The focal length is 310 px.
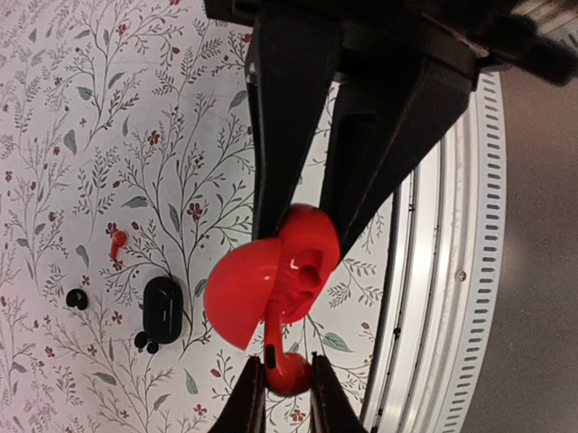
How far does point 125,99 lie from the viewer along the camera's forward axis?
29.0cm

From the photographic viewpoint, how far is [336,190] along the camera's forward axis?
0.112m

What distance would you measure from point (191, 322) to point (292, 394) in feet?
0.771

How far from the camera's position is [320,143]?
282 millimetres

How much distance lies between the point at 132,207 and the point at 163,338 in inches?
5.26

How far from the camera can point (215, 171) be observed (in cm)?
28.4

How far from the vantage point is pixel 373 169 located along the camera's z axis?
0.087 meters

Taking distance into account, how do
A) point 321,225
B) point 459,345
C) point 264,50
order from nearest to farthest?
point 264,50 < point 321,225 < point 459,345

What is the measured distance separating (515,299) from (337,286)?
211mm

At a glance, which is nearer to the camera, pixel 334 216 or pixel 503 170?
pixel 334 216

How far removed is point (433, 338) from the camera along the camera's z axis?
27.1 centimetres

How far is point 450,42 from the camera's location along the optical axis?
0.221 ft

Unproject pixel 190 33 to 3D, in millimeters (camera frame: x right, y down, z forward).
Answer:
(-106, -197, 291)

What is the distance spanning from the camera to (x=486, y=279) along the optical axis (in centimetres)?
27.2

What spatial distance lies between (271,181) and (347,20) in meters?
0.048

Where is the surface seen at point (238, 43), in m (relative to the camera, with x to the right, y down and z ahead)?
(-0.050, -0.177, 0.288)

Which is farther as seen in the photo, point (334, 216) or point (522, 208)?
point (522, 208)
